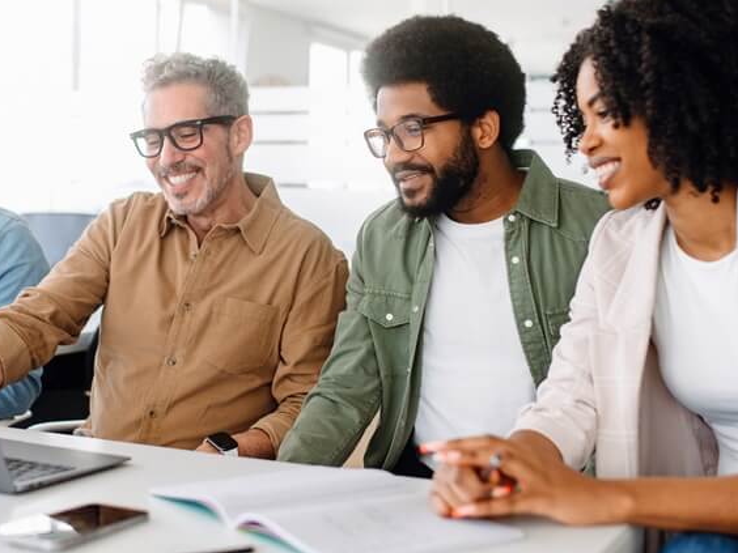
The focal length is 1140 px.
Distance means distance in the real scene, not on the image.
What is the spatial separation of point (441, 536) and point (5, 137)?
4.61 meters

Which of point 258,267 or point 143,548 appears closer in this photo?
point 143,548

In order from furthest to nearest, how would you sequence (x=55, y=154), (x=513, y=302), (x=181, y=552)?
(x=55, y=154) > (x=513, y=302) > (x=181, y=552)

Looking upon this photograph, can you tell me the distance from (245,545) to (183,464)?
371 millimetres

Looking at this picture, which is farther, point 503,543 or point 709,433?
point 709,433

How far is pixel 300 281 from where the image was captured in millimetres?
2220

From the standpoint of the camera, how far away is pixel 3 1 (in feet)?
17.7

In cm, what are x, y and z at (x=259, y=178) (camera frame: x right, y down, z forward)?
(-23, -21, 241)

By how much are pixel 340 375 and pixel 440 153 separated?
0.44 metres

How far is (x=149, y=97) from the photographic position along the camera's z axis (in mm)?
2304

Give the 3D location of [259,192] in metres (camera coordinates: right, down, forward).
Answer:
(-0.23, -0.18, 2.38)

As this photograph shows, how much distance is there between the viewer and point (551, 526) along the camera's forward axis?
1.20 meters

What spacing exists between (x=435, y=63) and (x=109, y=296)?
2.58ft

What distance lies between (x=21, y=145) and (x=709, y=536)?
4556mm

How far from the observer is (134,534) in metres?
1.14

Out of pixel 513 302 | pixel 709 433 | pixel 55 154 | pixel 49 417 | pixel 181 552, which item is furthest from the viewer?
pixel 55 154

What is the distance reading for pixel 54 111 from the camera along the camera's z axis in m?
5.19

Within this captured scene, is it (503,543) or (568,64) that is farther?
(568,64)

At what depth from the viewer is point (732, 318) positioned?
1516mm

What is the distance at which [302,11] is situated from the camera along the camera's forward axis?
4.73m

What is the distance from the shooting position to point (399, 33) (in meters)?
2.16

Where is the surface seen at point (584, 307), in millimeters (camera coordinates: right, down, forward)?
(300, 43, 1615)

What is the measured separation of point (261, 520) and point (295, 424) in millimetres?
777
